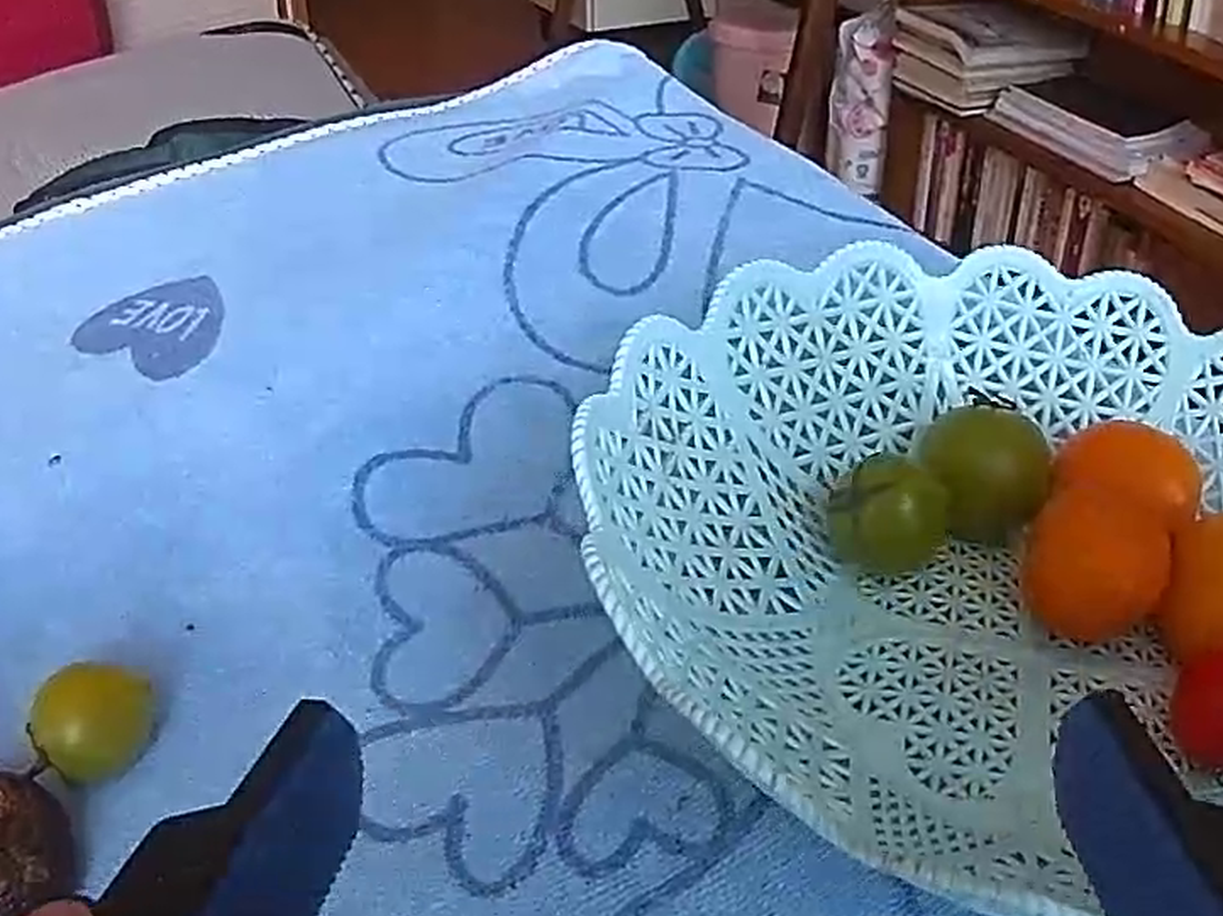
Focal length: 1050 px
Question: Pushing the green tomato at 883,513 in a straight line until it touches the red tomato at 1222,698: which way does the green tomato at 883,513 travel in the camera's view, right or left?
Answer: right

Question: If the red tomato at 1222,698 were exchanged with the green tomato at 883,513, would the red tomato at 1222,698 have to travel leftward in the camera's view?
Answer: yes

